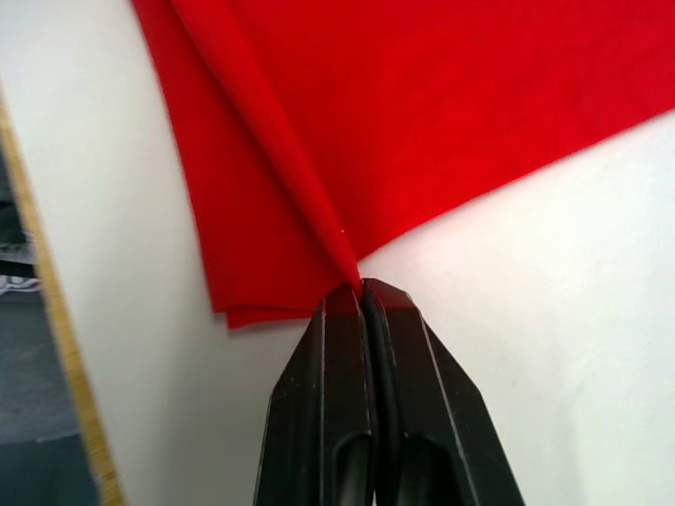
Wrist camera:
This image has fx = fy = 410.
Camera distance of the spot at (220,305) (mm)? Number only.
108

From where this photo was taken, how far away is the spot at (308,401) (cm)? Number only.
6.0

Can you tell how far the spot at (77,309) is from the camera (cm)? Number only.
11.6

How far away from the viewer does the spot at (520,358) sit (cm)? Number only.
9.9

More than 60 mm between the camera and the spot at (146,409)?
yes

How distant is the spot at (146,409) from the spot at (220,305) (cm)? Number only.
3.2

